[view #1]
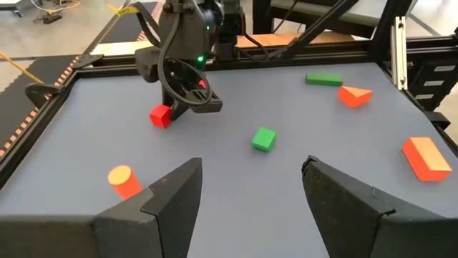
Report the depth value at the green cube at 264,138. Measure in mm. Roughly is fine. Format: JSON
{"answer_mm": 385}

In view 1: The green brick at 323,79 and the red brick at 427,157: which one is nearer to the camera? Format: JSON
{"answer": "red brick"}

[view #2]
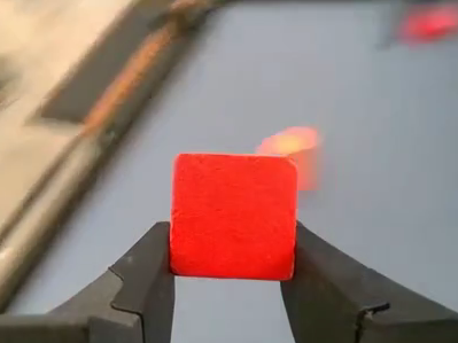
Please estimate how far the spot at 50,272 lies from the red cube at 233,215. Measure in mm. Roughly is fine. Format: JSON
{"answer_mm": 367}

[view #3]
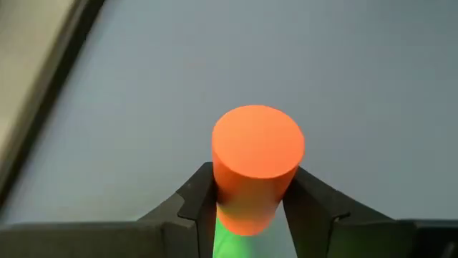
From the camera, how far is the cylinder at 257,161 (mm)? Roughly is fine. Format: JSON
{"answer_mm": 69}

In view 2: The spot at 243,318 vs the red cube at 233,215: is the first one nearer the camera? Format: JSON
{"answer": false}

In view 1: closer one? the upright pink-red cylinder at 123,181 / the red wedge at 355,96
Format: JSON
{"answer": "upright pink-red cylinder"}

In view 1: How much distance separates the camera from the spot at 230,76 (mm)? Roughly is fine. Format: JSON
{"answer_mm": 549}

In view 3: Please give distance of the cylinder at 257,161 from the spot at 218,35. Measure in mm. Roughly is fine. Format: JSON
{"answer_mm": 189}

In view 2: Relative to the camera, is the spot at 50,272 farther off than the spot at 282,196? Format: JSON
{"answer": true}

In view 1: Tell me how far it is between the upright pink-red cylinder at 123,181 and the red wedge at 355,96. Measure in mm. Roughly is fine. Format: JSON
{"answer_mm": 419}

